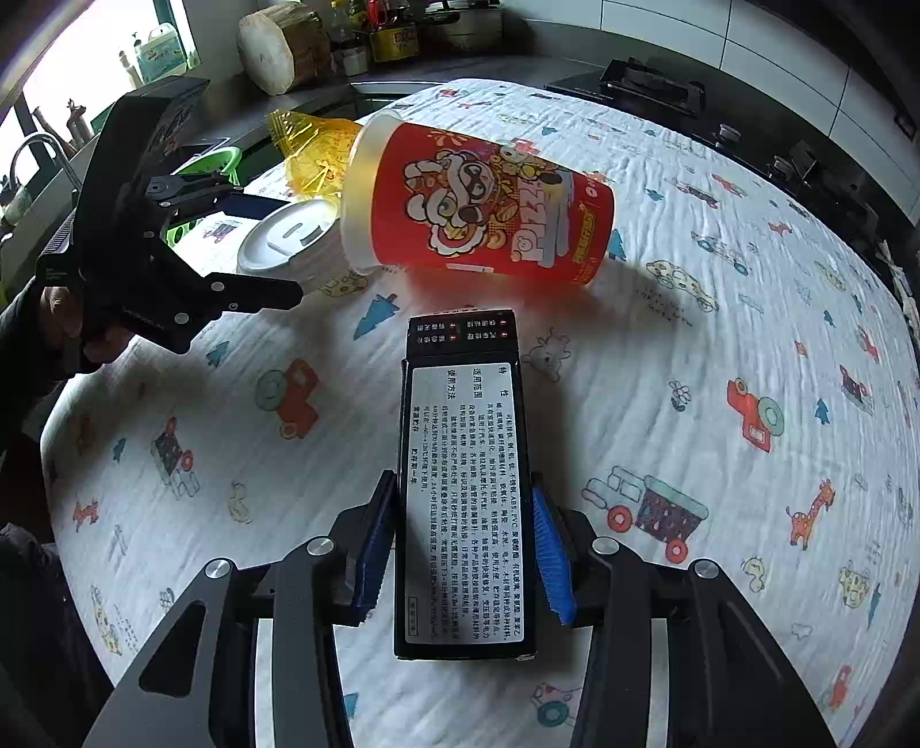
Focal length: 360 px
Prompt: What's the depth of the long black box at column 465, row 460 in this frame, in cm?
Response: 11.3

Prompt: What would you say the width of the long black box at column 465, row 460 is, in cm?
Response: 4.2

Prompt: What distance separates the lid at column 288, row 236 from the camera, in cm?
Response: 18.1

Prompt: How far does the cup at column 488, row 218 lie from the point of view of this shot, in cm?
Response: 13.3

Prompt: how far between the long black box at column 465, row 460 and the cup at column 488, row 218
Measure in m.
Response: 0.096

